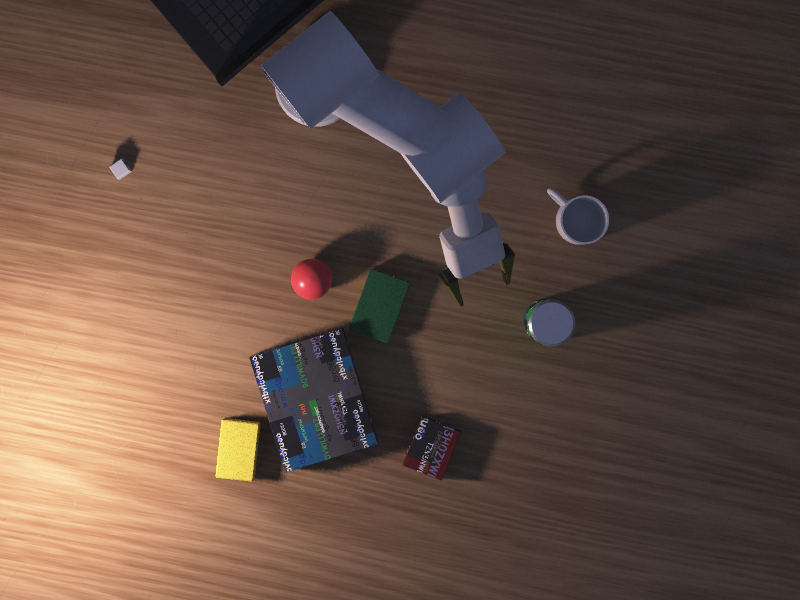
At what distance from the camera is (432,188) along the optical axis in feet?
6.86

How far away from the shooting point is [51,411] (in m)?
2.68

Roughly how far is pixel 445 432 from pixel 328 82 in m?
0.86

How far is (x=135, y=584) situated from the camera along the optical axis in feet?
8.81

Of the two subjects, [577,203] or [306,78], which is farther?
[577,203]

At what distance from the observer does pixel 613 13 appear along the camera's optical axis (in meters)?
2.66

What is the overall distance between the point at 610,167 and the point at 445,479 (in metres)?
0.58

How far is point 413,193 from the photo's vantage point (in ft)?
8.76

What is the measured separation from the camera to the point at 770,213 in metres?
2.67

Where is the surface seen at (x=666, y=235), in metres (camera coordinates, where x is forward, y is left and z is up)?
(2.671, -0.438, 0.106)

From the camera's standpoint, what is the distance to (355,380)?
2.62 meters

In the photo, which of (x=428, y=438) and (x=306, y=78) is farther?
(x=428, y=438)

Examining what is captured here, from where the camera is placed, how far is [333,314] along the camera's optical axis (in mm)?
2674

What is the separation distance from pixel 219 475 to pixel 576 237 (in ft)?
2.30

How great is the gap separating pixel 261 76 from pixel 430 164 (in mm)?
668

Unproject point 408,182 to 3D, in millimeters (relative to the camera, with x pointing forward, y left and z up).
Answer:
(2668, -14, 193)

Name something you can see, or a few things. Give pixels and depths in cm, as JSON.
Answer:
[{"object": "sponge", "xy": [379, 305], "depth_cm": 264.4}, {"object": "can", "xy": [549, 322], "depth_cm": 256.4}]
